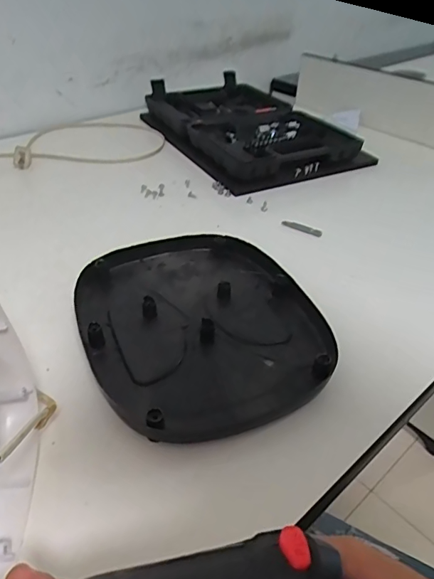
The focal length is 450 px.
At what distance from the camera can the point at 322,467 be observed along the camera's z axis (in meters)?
0.287

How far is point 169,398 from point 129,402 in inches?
1.10

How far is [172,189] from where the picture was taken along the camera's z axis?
23.53 inches

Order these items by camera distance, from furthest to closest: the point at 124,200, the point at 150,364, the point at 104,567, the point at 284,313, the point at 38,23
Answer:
the point at 38,23, the point at 124,200, the point at 284,313, the point at 150,364, the point at 104,567

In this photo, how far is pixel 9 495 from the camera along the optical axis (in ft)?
0.872

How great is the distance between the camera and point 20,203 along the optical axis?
573mm

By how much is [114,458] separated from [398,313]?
1.090 metres

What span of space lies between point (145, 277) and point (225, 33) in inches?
29.11

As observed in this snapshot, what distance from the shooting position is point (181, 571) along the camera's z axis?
0.567 feet

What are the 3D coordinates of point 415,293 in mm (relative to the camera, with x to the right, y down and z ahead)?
(499, 10, 1144)

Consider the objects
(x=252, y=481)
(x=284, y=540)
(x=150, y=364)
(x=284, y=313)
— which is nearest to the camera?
(x=284, y=540)

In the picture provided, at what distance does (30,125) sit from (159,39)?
288 mm

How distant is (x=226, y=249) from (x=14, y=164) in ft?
1.175

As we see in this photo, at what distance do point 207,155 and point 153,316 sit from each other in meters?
0.337

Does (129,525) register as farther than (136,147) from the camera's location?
No

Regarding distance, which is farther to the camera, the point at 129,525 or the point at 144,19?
the point at 144,19

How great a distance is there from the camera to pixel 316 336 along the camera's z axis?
376 millimetres

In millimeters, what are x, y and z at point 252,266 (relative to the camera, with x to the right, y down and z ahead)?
(36, -23, 457)

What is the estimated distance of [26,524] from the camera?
10.14 inches

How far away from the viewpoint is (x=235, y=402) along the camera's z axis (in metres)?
0.324

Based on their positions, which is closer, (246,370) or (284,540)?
(284,540)

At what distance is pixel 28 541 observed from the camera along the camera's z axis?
0.251m

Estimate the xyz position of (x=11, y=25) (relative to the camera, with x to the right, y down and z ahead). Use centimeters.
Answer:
(-29.2, -37.6, 64.6)
